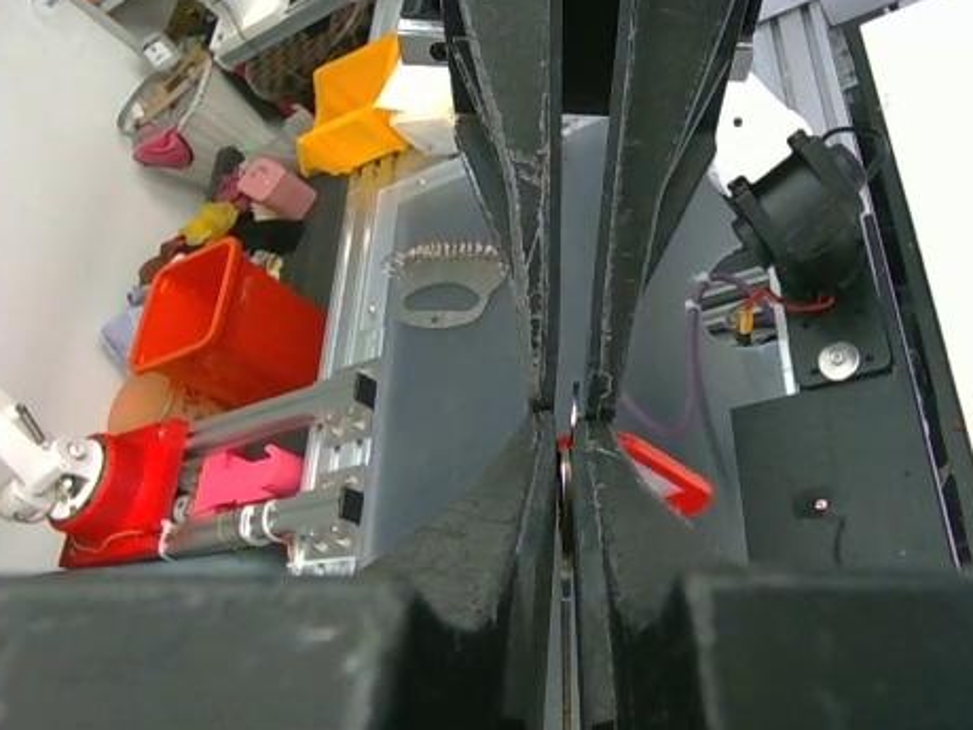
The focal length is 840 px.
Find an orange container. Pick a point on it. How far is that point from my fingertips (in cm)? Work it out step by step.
Where the fingertips would meet: pixel (562, 432), depth ~ 14.9 cm
Orange container: pixel (225, 331), depth ~ 186.8 cm
Forward = object depth - fingertip depth = 186.8 - 14.9 = 171.9 cm
Right of the fingertips ~ -79.4 cm
Down from the fingertips ~ -1.1 cm
Total distance = sqrt(forward**2 + right**2 + down**2) = sqrt(171.9**2 + (-79.4)**2 + (-1.1)**2) = 189.4 cm
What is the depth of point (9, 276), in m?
2.16
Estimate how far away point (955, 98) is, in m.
0.67
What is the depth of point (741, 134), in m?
0.53
